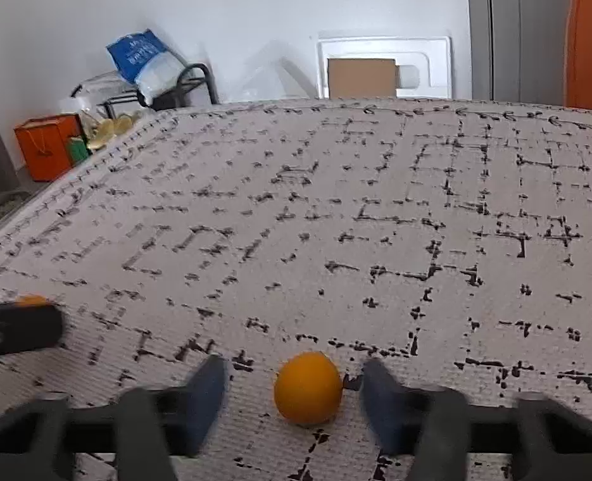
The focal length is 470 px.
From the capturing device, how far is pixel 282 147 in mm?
346

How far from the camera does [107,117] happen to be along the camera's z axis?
6.074 ft

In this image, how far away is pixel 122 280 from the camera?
0.776 ft

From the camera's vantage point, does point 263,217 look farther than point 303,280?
Yes

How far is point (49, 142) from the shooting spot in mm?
2114

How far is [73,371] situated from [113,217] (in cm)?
13.9

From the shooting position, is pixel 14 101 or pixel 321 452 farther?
pixel 14 101

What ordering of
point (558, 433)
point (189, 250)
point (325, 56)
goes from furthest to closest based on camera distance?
point (325, 56) > point (189, 250) > point (558, 433)

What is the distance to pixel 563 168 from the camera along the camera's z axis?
0.854 ft

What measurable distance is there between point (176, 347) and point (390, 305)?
92 mm

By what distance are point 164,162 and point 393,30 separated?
1.341m

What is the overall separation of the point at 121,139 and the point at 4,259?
0.191 meters

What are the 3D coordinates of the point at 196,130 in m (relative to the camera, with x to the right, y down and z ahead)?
(-0.089, -0.100, 0.412)

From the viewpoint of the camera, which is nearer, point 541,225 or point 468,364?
point 468,364

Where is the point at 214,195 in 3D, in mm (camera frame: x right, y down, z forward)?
(-52, -29, 300)

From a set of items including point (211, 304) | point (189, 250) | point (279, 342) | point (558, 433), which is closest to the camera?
point (558, 433)

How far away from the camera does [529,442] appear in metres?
0.068

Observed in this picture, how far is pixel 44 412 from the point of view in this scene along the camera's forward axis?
0.253 feet

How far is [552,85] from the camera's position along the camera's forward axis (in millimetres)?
1329

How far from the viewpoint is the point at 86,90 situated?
69.40 inches

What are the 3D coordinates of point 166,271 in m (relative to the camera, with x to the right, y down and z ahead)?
(-0.066, 0.016, 0.237)

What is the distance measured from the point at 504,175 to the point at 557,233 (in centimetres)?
6.4

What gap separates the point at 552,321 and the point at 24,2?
250.4cm
